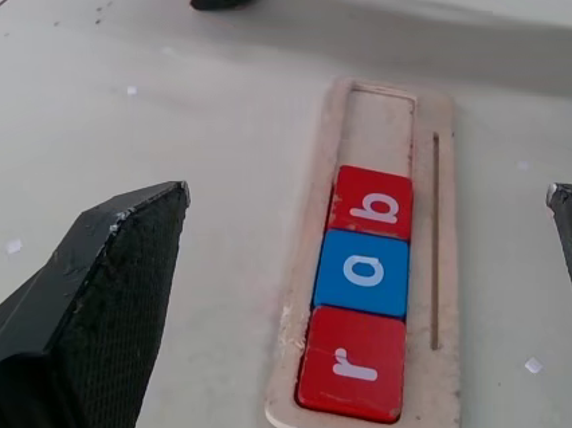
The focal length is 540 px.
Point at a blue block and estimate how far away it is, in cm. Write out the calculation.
Pixel: (364, 267)
Edges: (318, 266), (407, 279)
Apparent span = sqrt((407 - 318)^2 + (279 - 266)^2) = 90 px
Physical span ≈ 3.1 cm
Depth = focal length * physical span / apparent span = 540 * 3.1 / 90 = 18.6 cm
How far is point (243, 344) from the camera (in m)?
0.17
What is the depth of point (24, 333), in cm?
5.8
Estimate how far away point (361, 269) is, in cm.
18.8
